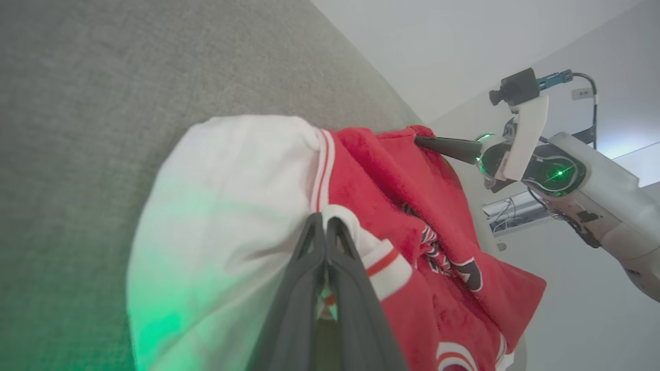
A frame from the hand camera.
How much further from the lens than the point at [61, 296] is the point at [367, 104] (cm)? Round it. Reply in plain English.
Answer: It's 19 cm farther away.
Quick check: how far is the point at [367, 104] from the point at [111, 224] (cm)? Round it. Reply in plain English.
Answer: About 23 cm, straight-line.
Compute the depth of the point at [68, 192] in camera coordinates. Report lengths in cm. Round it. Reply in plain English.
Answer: I'd estimate 8 cm.
